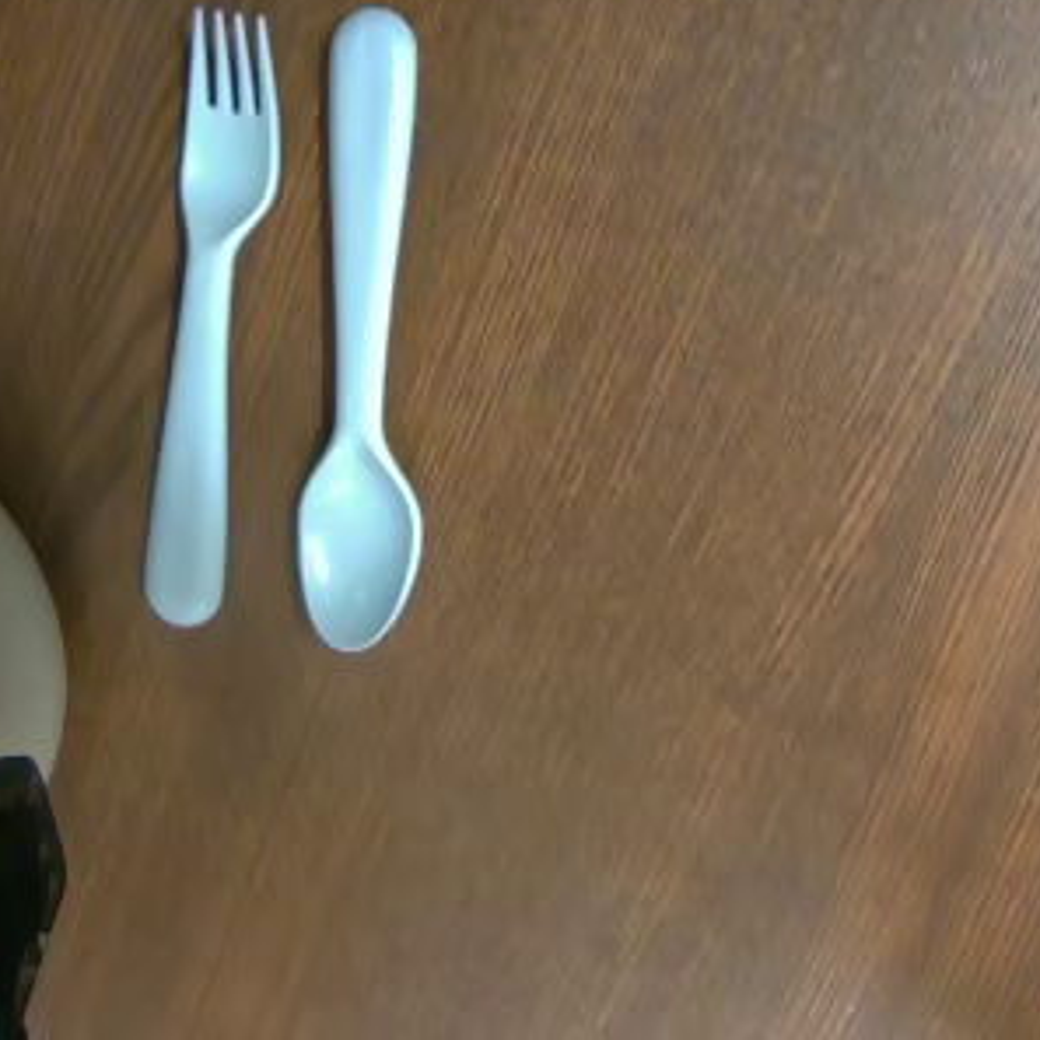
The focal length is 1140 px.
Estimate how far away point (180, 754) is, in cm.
32.3
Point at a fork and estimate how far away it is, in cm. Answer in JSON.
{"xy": [229, 176], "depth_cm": 28.9}
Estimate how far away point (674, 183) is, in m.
0.280
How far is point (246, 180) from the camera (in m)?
0.289
